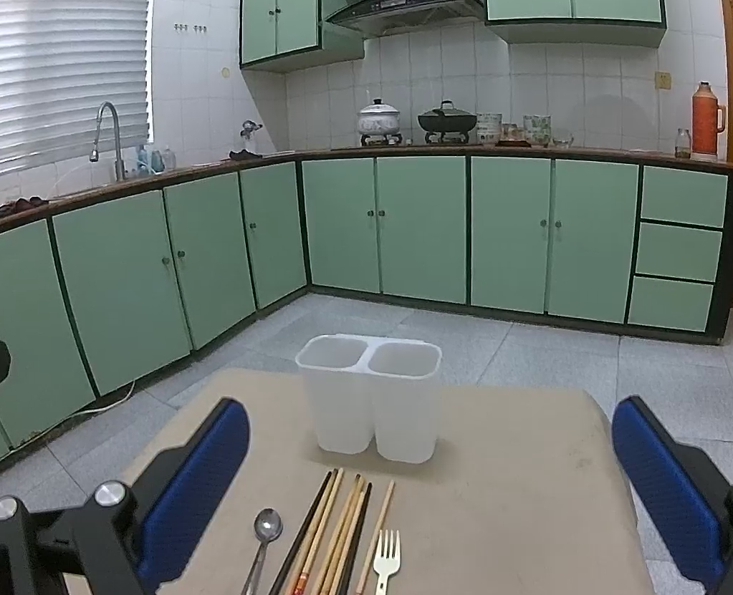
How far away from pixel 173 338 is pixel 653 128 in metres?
2.42

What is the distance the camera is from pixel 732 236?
1.27 metres

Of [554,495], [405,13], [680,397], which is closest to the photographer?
[554,495]

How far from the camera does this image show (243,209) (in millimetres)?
1974

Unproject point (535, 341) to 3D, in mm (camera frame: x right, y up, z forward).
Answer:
(702, -188, 1740)

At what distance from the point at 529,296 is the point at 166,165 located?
1.92 m

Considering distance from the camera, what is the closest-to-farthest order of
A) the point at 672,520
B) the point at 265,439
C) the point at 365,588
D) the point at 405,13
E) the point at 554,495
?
1. the point at 672,520
2. the point at 365,588
3. the point at 554,495
4. the point at 265,439
5. the point at 405,13

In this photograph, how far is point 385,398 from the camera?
0.44 metres

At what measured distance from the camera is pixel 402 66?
230.5cm

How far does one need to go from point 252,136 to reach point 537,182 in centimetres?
177.7

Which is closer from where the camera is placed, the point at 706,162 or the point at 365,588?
the point at 365,588

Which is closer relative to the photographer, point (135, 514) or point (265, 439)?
point (135, 514)

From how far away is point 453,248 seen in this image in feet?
6.44

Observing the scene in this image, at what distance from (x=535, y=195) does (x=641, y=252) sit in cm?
50.4

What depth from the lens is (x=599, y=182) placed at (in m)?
1.51

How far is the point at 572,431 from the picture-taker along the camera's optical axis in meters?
0.48

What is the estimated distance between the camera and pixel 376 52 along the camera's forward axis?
235.0cm

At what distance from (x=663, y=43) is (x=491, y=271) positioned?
1.48 metres

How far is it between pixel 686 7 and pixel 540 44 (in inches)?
32.65

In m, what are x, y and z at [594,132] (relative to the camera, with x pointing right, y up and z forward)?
(1.130, 0.840, 1.890)

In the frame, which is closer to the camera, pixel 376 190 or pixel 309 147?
pixel 376 190

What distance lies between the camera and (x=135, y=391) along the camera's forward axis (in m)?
1.59

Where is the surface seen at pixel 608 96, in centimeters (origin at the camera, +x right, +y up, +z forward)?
(117.9, 101.1, 178.1)
